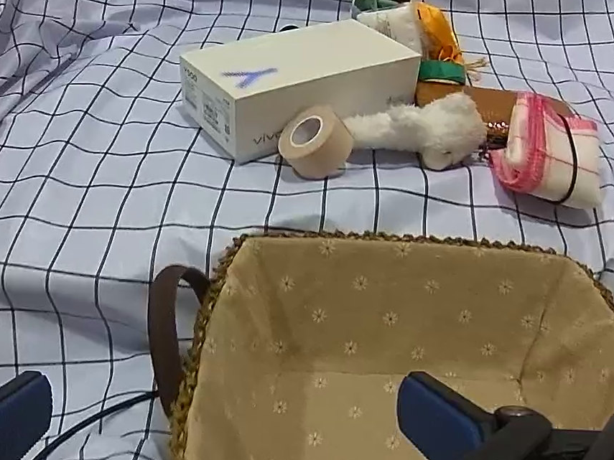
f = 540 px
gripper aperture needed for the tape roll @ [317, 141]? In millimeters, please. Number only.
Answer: 47
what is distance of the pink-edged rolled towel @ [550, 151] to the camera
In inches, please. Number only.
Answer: 12.1
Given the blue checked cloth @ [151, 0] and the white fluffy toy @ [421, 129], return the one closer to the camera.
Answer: white fluffy toy
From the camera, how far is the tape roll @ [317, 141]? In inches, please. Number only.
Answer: 14.1
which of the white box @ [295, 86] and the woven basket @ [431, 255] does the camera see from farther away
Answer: white box
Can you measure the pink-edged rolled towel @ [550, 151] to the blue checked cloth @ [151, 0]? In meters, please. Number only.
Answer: 0.487
